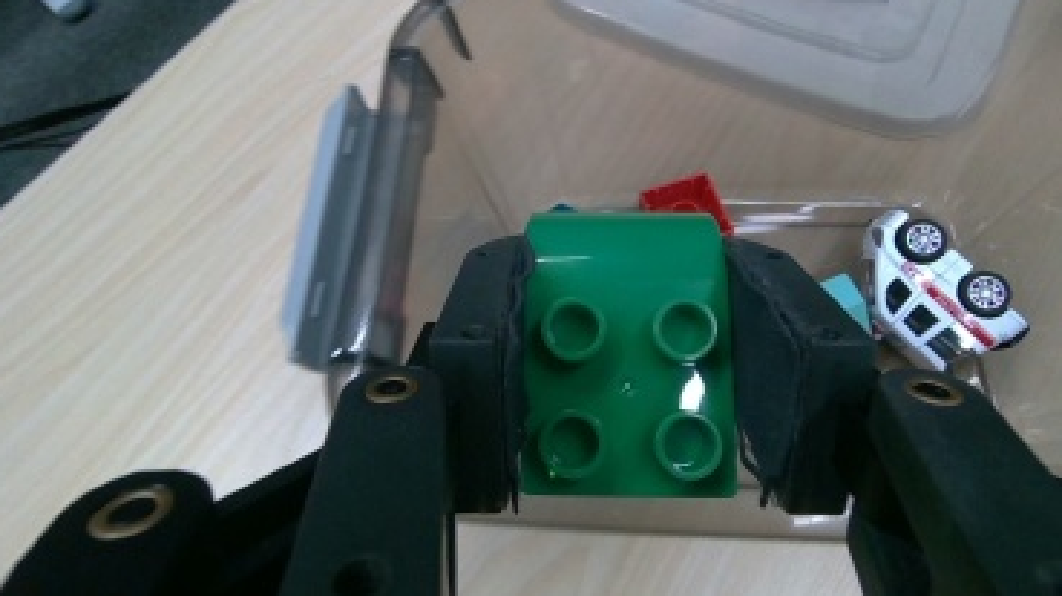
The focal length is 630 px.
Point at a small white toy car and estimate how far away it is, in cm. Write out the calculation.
Pixel: (945, 315)
Edge pixels: (895, 344), (965, 260)
Span in the image = sqrt((965 - 895)^2 + (344 - 260)^2) = 109 px
Actual span ≈ 4.0 cm
Distance from the camera = focal length * actual span / span in the image = 630 * 4.0 / 109 = 23.1 cm
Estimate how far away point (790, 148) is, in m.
0.307
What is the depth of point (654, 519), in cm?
24.7
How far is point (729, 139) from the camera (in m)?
0.311
